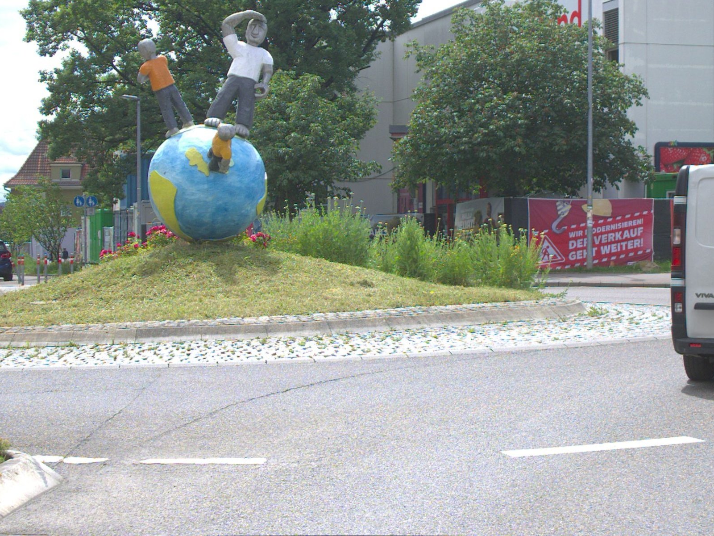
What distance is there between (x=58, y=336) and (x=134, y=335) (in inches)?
36.8

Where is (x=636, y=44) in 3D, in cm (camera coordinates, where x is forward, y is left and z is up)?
(4857, -885, 701)

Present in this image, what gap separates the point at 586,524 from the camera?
769 centimetres

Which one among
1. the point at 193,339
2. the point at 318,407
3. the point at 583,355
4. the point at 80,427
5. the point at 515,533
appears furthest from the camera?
the point at 193,339

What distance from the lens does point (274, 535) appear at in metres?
7.50

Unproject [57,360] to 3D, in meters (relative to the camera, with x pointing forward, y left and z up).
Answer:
(16.52, 3.25, -0.99)

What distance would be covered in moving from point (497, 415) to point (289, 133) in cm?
3603

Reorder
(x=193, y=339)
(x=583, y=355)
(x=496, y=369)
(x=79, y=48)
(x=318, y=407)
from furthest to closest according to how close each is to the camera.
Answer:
(x=79, y=48) > (x=193, y=339) > (x=583, y=355) > (x=496, y=369) > (x=318, y=407)

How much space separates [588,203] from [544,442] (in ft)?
104

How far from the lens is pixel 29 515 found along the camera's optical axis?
8017 millimetres

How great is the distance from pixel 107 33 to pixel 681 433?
55321 mm

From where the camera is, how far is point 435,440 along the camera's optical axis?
1049 cm

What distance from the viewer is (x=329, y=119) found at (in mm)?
47510

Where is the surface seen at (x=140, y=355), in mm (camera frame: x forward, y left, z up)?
(16678, 2368, -946)

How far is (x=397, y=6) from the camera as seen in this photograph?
60.0 metres

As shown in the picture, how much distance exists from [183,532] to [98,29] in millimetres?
52392

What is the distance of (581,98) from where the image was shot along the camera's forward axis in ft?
132

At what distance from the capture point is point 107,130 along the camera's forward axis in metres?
58.6

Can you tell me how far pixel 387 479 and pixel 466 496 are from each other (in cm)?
88

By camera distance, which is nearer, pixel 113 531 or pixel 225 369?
pixel 113 531

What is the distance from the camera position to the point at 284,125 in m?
47.3

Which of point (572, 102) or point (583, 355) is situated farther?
point (572, 102)

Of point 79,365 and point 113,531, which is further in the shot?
point 79,365
